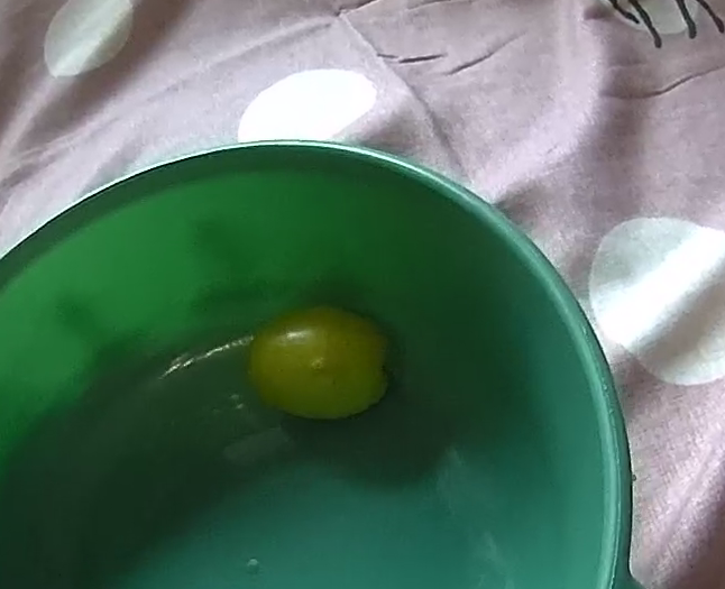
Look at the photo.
<question>Tell me if the spot at pixel (414, 554) is nearer to the camera than 20 inches. Format: JSON</question>
<answer>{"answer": true}</answer>
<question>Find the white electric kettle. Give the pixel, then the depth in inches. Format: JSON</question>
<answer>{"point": null, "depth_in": null}</answer>
<question>the depth at the yellow-green fruit in inches? Format: JSON</question>
<answer>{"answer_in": 8.0}</answer>
<question>So how far away from us is the spot at pixel (58, 471) in this picture in inches? Format: JSON</question>
<answer>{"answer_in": 8.5}</answer>
